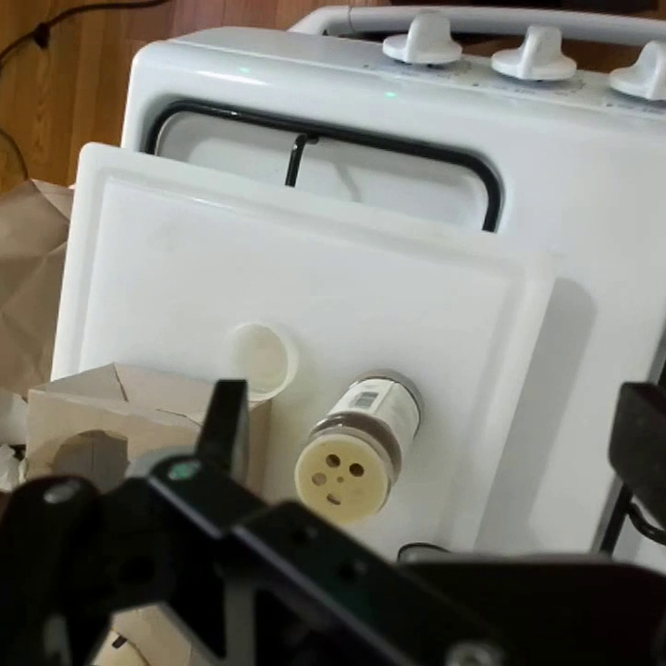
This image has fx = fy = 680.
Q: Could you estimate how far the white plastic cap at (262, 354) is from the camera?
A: 38.9cm
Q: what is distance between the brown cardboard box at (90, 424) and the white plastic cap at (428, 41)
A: 30.4cm
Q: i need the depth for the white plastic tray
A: 40.5cm
